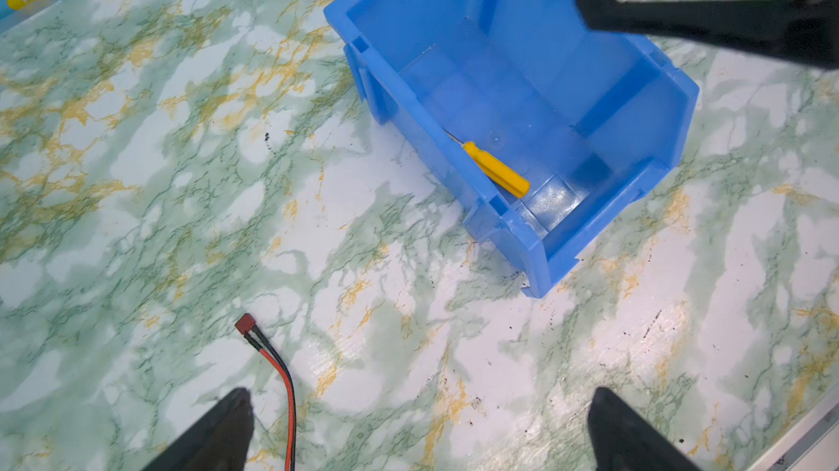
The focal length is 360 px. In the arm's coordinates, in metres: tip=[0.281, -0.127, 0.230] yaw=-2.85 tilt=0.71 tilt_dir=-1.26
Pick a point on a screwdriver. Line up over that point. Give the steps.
Screwdriver: at (497, 165)
Spot straight below the gripper: (414, 333)
Error right in the picture ≈ 0.074 m
Error up in the picture ≈ 0.132 m
Picture right, in the arm's axes = (cos(yaw), sin(yaw)) = (cos(-2.85), sin(-2.85)) = (-0.958, -0.287)
Picture up, in the arm's axes = (-sin(yaw), cos(yaw)) = (0.287, -0.958)
Move = error right × picture right + error up × picture up = 0.074 × (-0.958, -0.287) + 0.132 × (0.287, -0.958) = (-0.033, -0.148) m
Goal = tip + move = (0.281, -0.127) + (-0.033, -0.148) = (0.248, -0.275) m
Distance to move = √((-0.033)² + (-0.148)²) = 0.152 m
Lined up already (within 0.02 m)? 0.152 ≥ 0.02, so no
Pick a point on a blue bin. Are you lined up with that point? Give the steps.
Blue bin: at (476, 57)
Spot straight below the gripper: (414, 333)
Error right in the picture ≈ 0.064 m
Error up in the picture ≈ 0.244 m
Picture right, in the arm's axes = (cos(yaw), sin(yaw)) = (cos(-2.85), sin(-2.85)) = (-0.958, -0.287)
Picture up, in the arm's axes = (-sin(yaw), cos(yaw)) = (0.287, -0.958)
Move = error right × picture right + error up × picture up = 0.064 × (-0.958, -0.287) + 0.244 × (0.287, -0.958) = (0.009, -0.252) m
Goal = tip + move = (0.281, -0.127) + (0.009, -0.252) = (0.290, -0.379) m
Distance to move = √(0.009² + (-0.252)²) = 0.252 m
Lined up (within 0.02 m)? 0.252 ≥ 0.02, so no
